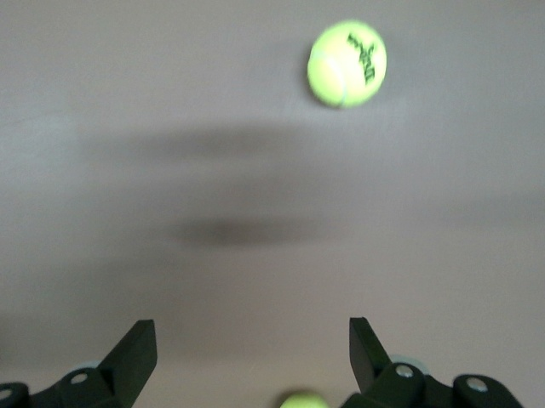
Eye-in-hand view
Prompt: For the fingers to point straight at the yellow-green tennis ball at (x=347, y=61), how much horizontal and vertical travel is needed? Answer in a sentence.
Response: For a straight-on approach to the yellow-green tennis ball at (x=347, y=61), shift the end effector 2.9 inches right and 6.6 inches up.

Prompt: Report the distance the yellow-green tennis ball at (x=347, y=61) lies ahead of the fingertips along the gripper's heading. Answer in a sentence.
Response: Counting only the direction the gripper points, the yellow-green tennis ball at (x=347, y=61) is ahead of the jaw tips by 5.2 inches.

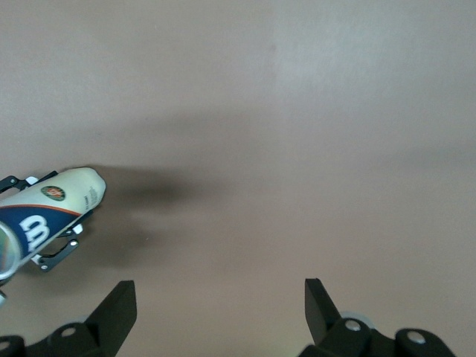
Prompt: For the fingers to point straight at the can, how much horizontal and vertical travel is needed? Answer in a sentence.
Response: For a straight-on approach to the can, shift the end effector 8.6 inches left and 0.0 inches up.

Prompt: Report the distance the can lies ahead of the fingertips along the gripper's heading. Answer in a sentence.
Response: Counting only the direction the gripper points, the can is ahead of the jaw tips by 6.4 inches.

